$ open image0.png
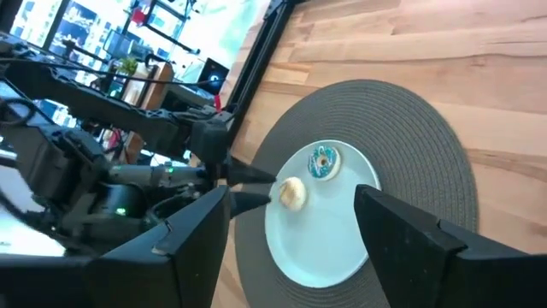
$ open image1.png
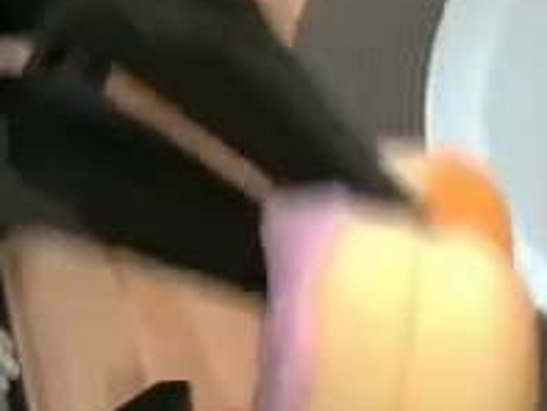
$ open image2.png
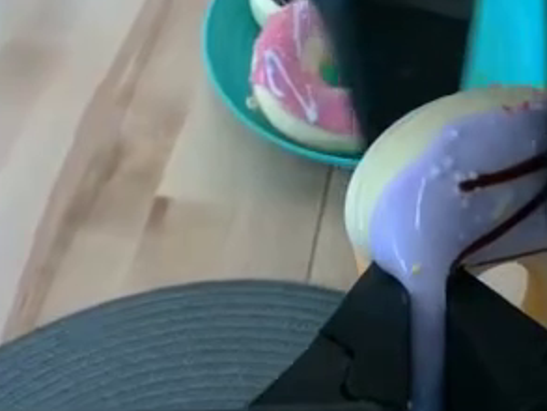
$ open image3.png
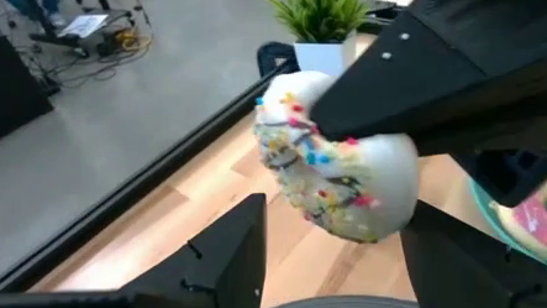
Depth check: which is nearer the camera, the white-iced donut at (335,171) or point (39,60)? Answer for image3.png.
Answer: The white-iced donut at (335,171).
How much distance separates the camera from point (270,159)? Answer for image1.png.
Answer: 0.112m.
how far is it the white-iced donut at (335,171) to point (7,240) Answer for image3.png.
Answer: 2.134m.
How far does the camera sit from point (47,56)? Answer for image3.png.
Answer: 3.360m.
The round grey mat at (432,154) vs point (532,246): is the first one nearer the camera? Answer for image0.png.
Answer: No.
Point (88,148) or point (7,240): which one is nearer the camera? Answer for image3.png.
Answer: Point (7,240).
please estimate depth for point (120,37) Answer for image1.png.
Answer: 0.113m.
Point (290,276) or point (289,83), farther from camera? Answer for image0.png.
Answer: Point (289,83).
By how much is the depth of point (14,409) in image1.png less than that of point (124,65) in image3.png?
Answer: 2.432m.
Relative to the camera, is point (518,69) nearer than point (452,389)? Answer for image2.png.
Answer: No.
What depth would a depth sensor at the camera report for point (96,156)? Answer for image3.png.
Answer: 2.182m.
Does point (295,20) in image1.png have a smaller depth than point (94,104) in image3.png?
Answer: Yes.
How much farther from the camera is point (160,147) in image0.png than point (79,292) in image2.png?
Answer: 0.220m.
